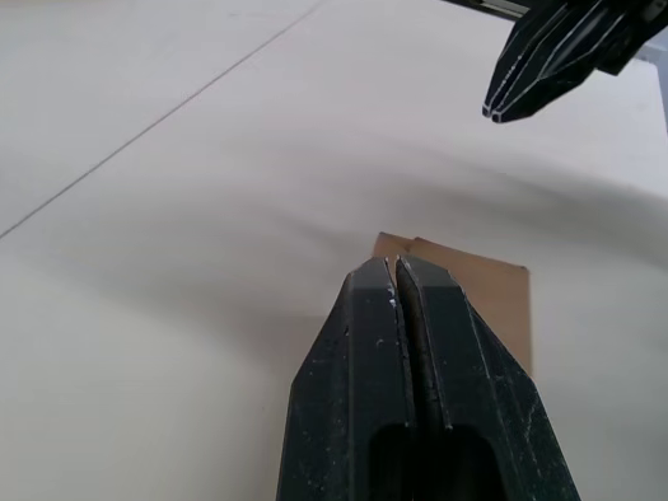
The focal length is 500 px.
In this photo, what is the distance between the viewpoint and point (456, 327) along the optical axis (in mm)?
69

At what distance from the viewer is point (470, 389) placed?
0.199ft

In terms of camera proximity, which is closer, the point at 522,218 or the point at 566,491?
the point at 566,491

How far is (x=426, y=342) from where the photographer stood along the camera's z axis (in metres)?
0.067

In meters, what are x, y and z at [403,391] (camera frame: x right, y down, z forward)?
(0.008, 0.017, 0.062)

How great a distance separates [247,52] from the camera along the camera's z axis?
47.1 cm

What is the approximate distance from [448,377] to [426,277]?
0.021 m

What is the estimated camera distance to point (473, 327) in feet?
0.227

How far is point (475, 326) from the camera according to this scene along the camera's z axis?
0.228 feet

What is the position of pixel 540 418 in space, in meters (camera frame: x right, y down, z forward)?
(0.025, 0.020, 0.061)

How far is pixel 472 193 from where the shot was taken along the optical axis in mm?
360

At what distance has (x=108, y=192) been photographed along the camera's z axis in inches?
12.50

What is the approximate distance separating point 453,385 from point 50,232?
290mm

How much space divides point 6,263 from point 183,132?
152 mm

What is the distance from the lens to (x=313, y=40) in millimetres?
508

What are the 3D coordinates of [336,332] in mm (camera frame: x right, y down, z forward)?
(0, 11, 71)

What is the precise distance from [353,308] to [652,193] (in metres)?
0.413

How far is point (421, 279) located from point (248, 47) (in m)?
0.458

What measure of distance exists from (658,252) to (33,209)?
1.342 ft
